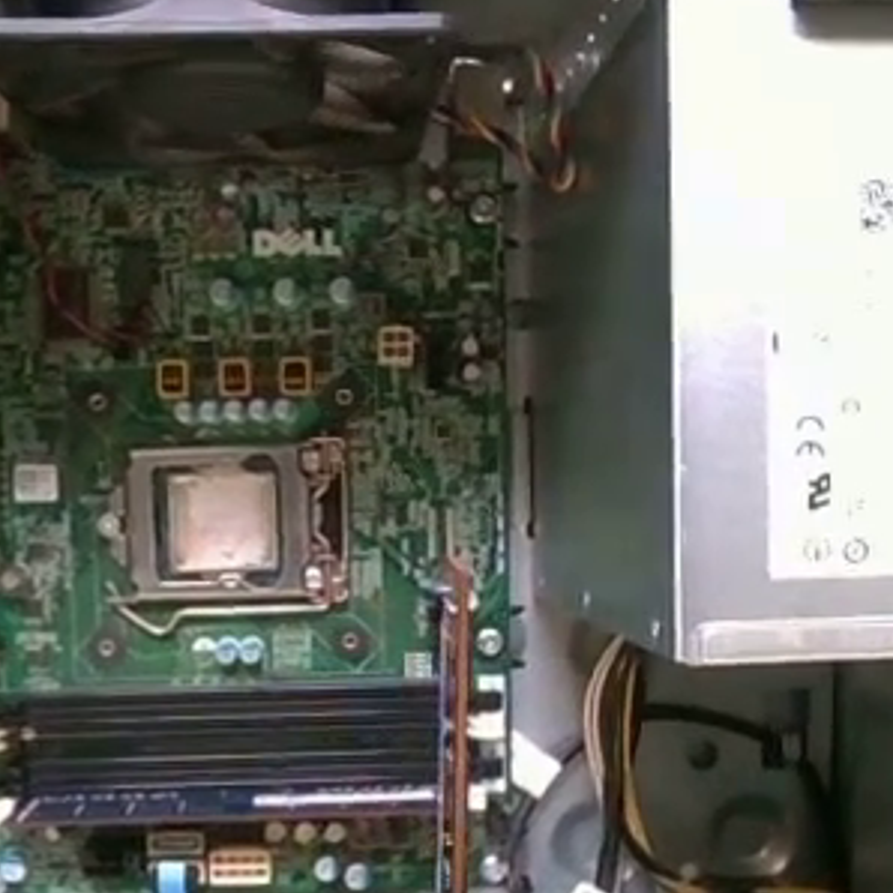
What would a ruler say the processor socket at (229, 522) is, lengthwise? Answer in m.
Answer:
around 0.067m
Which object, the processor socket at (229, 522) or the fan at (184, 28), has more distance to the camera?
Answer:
the processor socket
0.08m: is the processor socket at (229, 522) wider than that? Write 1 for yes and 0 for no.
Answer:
0
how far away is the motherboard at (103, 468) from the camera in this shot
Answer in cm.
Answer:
around 36.3cm
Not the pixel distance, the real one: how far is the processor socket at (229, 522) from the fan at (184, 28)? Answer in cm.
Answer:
around 16.6cm
